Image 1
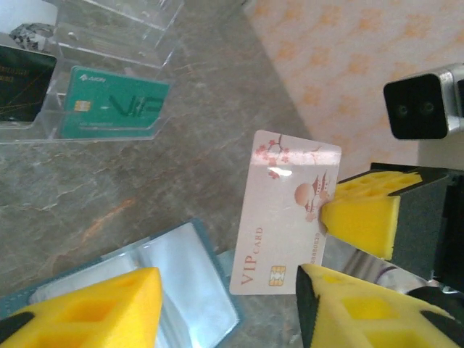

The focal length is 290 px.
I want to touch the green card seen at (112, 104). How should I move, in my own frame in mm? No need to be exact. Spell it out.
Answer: left ninety-five millimetres, up twenty-four millimetres and forward one hundred fifty-five millimetres
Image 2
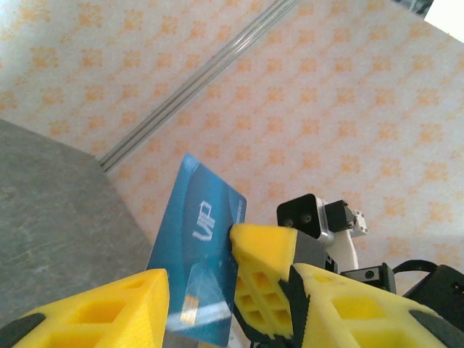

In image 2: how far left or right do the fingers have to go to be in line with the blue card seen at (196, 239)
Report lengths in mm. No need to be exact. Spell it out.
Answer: left eighteen millimetres
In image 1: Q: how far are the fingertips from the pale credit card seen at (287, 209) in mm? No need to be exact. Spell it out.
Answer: sixty-eight millimetres
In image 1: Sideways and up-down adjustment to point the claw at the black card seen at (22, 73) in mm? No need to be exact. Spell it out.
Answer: left one hundred twenty-six millimetres and up fifty-three millimetres
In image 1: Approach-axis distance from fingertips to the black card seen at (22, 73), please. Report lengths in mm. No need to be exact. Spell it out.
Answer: one hundred seven millimetres
